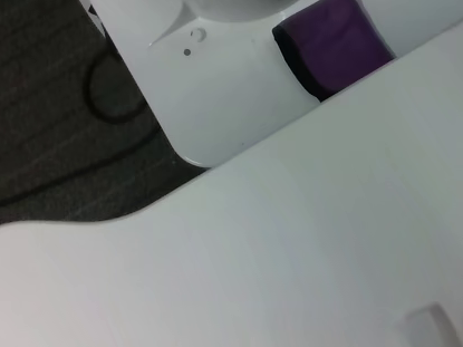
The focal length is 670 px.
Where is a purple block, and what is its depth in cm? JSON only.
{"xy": [333, 40], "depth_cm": 76.6}
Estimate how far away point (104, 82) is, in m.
1.108
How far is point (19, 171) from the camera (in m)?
1.102
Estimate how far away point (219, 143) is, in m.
0.788
